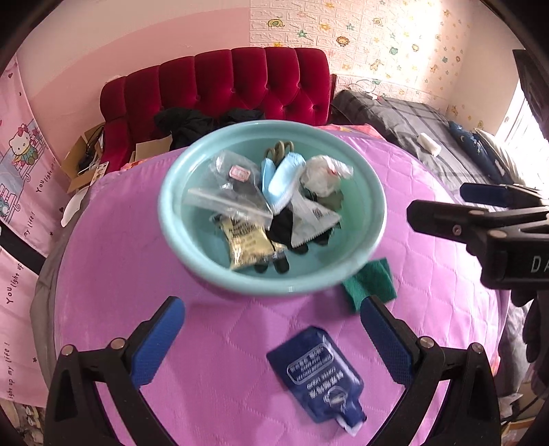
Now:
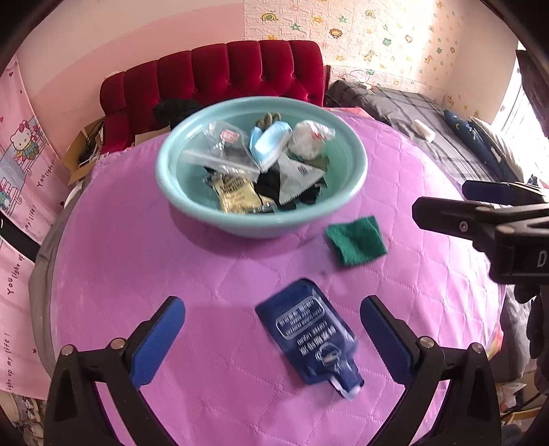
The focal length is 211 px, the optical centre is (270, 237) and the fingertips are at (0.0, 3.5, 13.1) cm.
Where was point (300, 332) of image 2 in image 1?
[309, 377]
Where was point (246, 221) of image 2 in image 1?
[255, 287]
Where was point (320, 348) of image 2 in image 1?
[328, 391]
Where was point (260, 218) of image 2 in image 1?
[271, 284]
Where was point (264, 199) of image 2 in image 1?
[277, 246]
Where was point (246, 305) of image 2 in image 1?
[258, 351]
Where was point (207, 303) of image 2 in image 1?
[218, 349]
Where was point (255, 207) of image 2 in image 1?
[267, 254]
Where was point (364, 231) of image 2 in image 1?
[375, 275]
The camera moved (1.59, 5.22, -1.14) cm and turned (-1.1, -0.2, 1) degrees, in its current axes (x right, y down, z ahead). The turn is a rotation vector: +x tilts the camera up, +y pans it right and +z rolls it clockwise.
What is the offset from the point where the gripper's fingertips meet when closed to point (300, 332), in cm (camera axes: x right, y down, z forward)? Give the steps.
In image 1: (309, 377)
Lens distortion: too large to triangulate
Estimated depth ~ 21.7 cm
Right of the camera ~ 3.3 cm
Down from the camera ~ 10.6 cm
Offset = (right, down, depth) - fingertips = (3.3, 10.6, 21.7) - (0.0, 3.5, 13.1) = (3.3, 7.1, 8.6) cm
Between the fingers? no
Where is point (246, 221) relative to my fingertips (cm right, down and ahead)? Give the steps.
In image 1: (255, 287)
Lens distortion: small
Without the rotation = (255, 287) rotated by (1.1, 0.2, -1) degrees = (257, 283)
Shift in y = 283 - 221 = 62 px
Pixels from centre = 283 - 237 = 46 px
Depth = (focal length * move down - pixels from centre * move ahead) / shift = (211 * 5.22 - 46 * (-1.14)) / 62 = (1101.42 - (-52.44)) / 62 = 1153.86 / 62 = 18.6 cm
Right of the camera = (x - centre x) * depth / focal length = (246 - 270) * 18.6 / 211 = -2.1 cm
Down from the camera = (y - centre y) * depth / focal length = (221 - 237) * 18.6 / 211 = -1.4 cm
Offset = (right, down, depth) - fingertips = (-2.1, -1.4, 18.6) - (0.0, 3.5, 13.1) = (-2.1, -4.9, 5.5) cm
Between the fingers? no
